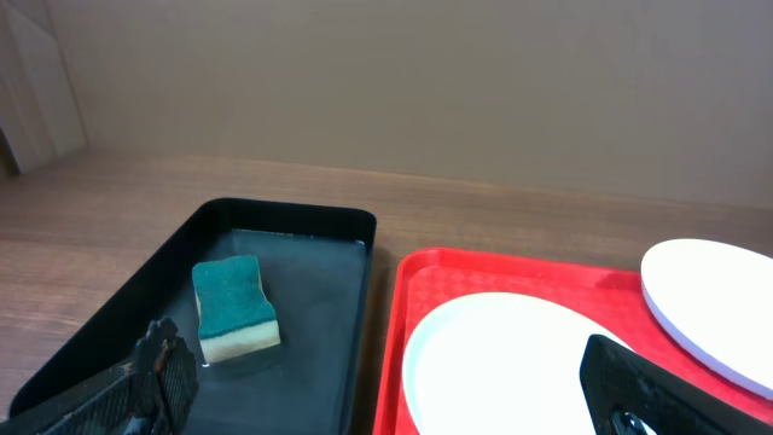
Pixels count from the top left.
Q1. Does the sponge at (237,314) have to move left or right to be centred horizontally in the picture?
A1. right

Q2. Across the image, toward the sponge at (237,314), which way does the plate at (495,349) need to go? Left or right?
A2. left

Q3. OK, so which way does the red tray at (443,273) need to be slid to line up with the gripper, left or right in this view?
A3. left

